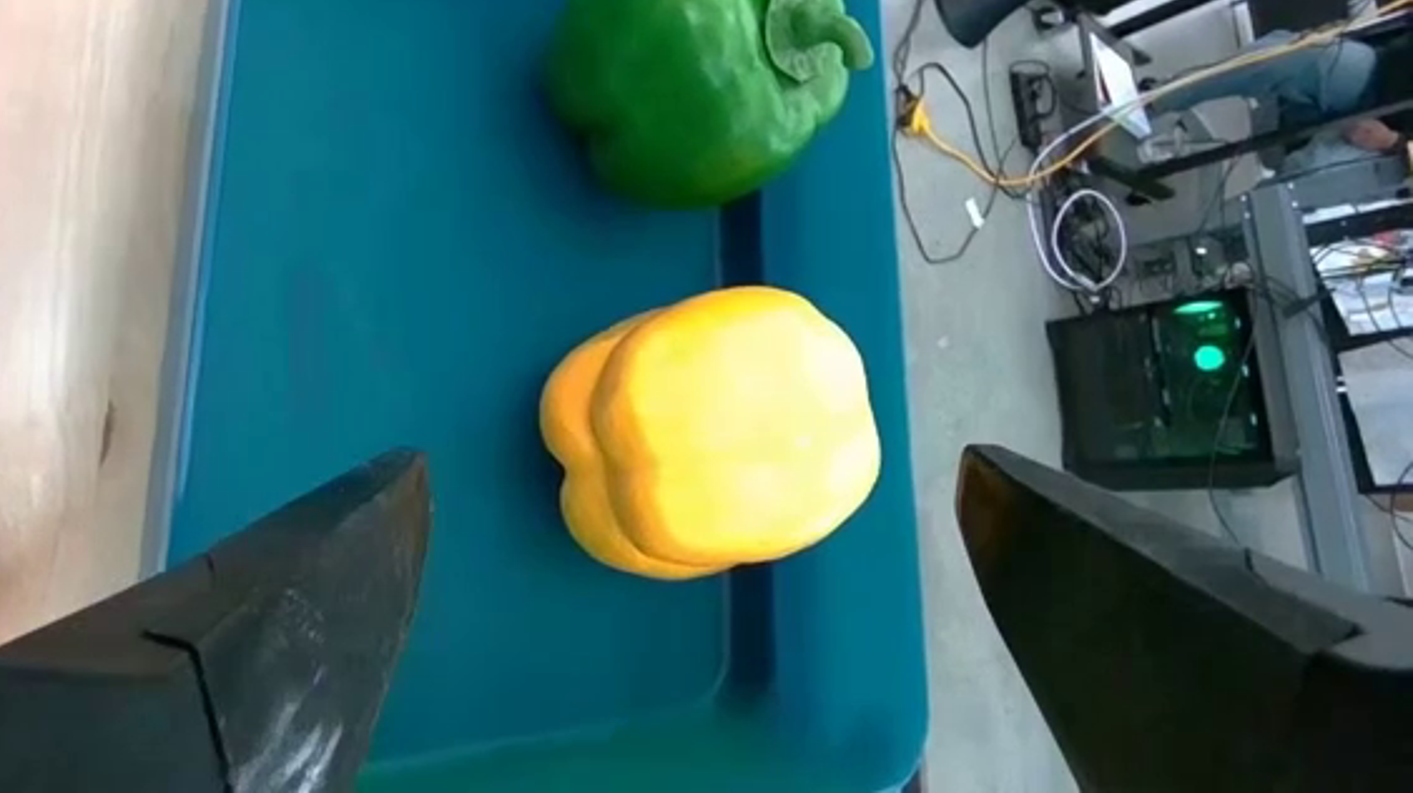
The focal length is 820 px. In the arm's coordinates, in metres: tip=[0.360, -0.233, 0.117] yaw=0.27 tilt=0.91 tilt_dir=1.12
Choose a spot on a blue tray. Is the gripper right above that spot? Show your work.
Blue tray: pixel (437, 342)
Spot straight below the gripper: (349, 528)
Error right in the image ≈ 0.019 m
Error up in the image ≈ 0.050 m
Image right, in the arm's axes = (cos(yaw), sin(yaw)) = (cos(0.27), sin(0.27)) = (0.964, 0.267)
Image up, in the arm's axes = (-sin(yaw), cos(yaw)) = (-0.267, 0.964)
Move = error right × image right + error up × image up = 0.019 × (0.964, 0.267) + 0.050 × (-0.267, 0.964) = (0.005, 0.053) m
New position = tip + move = (0.360, -0.233) + (0.005, 0.053) = (0.365, -0.180) m
Length of the move = √(0.005² + 0.053²) = 0.053 m
Lined up (within 0.02 m)? 0.053 ≥ 0.02, so no
